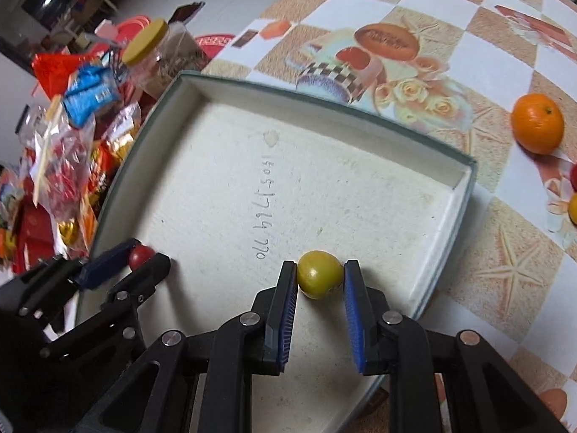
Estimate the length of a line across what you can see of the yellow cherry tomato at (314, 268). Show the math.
Physical size: about 2.1 cm
Edge pixels: (304, 254), (331, 290)
Apparent size = sqrt((331 - 304)^2 + (290 - 254)^2) = 45 px
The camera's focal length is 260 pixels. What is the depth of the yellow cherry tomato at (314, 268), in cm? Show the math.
Depth = focal length * physical size / apparent size = 260 * 2.1 / 45 = 12.1 cm
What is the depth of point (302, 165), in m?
0.153
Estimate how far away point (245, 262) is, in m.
0.145
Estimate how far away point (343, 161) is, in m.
0.148
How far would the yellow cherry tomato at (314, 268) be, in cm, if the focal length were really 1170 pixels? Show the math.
Depth = focal length * physical size / apparent size = 1170 * 2.1 / 45 = 54.6 cm
